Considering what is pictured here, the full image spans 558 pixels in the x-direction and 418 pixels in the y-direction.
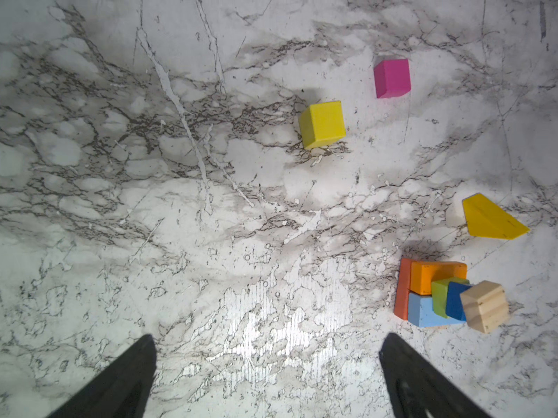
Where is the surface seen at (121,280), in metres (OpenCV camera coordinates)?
(-0.135, 0.058, 0.193)

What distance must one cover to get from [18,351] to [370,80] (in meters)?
0.39

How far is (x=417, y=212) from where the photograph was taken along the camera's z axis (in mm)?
272

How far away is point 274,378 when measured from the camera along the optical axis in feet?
0.75

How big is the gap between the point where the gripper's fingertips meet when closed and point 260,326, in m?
0.14

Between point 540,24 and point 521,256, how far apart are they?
0.903ft

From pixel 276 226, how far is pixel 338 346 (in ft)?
0.45

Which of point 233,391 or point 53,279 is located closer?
point 53,279

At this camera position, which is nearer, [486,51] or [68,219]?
[68,219]

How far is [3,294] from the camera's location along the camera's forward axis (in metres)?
0.17

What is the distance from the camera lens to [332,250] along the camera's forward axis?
0.24 metres

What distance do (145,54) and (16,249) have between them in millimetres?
180

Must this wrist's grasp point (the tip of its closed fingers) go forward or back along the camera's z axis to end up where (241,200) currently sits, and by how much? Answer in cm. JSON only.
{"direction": "forward", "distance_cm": 12.7}

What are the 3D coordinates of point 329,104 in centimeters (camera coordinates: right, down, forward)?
(4.4, -8.6, 21.1)

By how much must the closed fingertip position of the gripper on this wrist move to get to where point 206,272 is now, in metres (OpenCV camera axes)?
(-0.061, 0.002, 0.119)

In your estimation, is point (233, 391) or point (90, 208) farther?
point (233, 391)

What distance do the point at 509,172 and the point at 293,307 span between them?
31.3 centimetres

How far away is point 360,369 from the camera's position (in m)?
0.26

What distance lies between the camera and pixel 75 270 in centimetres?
18.4

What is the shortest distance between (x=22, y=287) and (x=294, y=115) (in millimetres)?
268

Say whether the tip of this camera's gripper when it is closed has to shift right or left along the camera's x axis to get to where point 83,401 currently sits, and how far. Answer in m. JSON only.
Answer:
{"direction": "left", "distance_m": 0.046}

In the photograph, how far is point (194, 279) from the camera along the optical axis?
20.9 cm

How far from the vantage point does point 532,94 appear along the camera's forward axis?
31.5 cm

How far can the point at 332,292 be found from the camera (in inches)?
9.65

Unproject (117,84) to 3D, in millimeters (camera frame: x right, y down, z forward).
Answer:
(-136, -97, 191)
